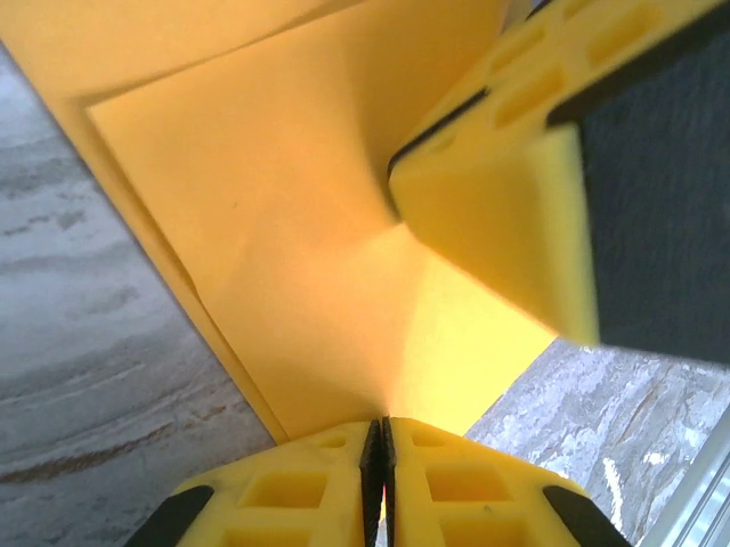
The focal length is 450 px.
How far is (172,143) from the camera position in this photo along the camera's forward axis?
6.4cm

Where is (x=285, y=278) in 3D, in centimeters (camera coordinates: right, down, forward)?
(-1.4, 0.1, 7.7)

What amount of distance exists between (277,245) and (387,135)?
0.03m

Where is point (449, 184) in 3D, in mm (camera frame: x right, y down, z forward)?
(11, -13, 63)

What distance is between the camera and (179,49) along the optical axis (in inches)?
2.45

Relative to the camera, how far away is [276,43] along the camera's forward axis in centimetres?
6.9

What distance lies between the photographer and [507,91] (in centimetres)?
6.3

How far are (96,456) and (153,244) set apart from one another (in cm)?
3.2

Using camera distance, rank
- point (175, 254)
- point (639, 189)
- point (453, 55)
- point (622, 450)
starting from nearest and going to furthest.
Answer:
point (639, 189)
point (175, 254)
point (453, 55)
point (622, 450)

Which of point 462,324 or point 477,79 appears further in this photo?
point 462,324

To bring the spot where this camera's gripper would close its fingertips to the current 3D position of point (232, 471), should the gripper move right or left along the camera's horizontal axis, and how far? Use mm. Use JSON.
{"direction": "left", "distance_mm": 22}

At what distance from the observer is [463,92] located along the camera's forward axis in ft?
0.25

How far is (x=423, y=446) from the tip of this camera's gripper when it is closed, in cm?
1.8

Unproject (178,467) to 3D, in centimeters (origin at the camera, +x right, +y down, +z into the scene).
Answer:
(-3.1, 3.1, 7.2)

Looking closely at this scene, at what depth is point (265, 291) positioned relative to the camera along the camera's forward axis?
75 millimetres

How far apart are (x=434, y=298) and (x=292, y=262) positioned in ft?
0.11

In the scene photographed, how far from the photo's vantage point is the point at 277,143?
72 mm

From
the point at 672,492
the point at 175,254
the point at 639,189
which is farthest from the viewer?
the point at 672,492

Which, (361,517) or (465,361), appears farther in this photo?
(465,361)

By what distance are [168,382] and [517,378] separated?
0.283 feet

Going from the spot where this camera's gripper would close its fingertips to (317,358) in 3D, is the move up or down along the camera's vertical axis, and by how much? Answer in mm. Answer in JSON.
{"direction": "up", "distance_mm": 19}

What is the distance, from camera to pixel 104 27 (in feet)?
0.19

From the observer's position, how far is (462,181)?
0.06 meters

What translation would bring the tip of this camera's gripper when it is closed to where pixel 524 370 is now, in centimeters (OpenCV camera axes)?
(4.0, -0.9, 2.6)

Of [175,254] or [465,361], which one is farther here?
[465,361]

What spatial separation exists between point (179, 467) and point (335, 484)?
2.7cm
